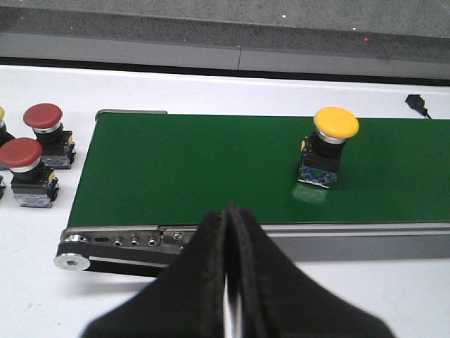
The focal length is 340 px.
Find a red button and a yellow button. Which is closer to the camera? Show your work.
Red button: pixel (43, 115), depth ≈ 36.8 cm
Yellow button: pixel (335, 121), depth ≈ 30.5 cm
Comparison: 30.5 < 36.8
Answer: yellow button
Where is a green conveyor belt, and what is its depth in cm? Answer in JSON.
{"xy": [157, 169], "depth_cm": 34.0}
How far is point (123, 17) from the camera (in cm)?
50.2
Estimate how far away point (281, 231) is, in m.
0.316
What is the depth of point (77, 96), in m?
0.510
